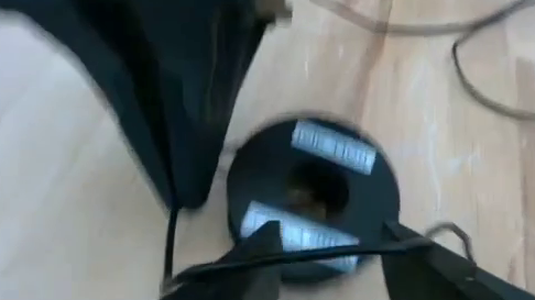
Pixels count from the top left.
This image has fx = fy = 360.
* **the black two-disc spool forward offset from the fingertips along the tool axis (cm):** 4.0
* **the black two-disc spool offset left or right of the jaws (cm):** 0.5 left
